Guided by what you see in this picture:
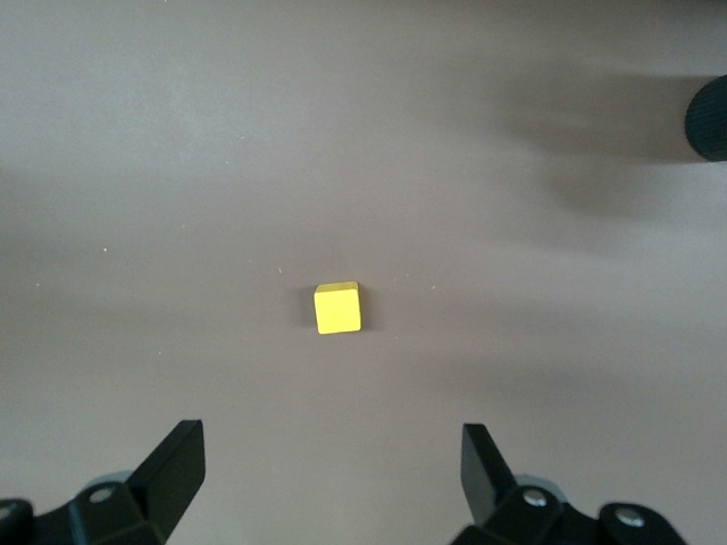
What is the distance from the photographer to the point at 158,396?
0.587 meters

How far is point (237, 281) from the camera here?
553 millimetres

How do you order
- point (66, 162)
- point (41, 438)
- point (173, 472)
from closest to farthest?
point (173, 472) → point (66, 162) → point (41, 438)

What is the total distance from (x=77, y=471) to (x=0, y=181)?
0.402m

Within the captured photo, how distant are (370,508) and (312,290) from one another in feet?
1.060

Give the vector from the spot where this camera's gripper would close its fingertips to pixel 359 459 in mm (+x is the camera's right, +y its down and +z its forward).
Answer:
(2, 193, 435)

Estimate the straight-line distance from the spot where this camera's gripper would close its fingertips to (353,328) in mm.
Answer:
346

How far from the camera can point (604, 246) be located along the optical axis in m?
0.534

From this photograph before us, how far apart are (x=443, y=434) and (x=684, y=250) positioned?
0.380 metres

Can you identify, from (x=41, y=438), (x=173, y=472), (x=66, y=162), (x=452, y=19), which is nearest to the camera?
(x=173, y=472)

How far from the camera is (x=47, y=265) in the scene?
553 millimetres

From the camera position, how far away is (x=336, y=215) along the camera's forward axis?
0.534 m

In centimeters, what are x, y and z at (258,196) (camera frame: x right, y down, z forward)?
(-13.0, -9.3, 53.1)

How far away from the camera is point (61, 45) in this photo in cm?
50.1

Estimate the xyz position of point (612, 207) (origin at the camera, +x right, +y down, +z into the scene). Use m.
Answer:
(0.296, -0.081, 0.524)

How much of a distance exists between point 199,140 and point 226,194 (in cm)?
7.0

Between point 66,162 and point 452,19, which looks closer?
point 452,19

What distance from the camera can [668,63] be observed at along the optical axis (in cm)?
49.1

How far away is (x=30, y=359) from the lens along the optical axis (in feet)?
1.900

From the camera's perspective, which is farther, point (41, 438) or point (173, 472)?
point (41, 438)

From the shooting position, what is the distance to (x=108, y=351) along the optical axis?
575 millimetres

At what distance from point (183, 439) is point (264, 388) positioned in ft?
1.529

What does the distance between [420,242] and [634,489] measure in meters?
0.456

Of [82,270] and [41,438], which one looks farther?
[41,438]

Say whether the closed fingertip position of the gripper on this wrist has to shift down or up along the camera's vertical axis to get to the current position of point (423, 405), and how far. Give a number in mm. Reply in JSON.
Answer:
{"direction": "down", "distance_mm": 115}

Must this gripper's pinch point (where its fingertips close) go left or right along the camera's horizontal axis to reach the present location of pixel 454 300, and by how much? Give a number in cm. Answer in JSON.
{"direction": "right", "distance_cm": 12.2}

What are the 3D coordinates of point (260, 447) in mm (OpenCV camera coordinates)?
(-144, 238, 599)
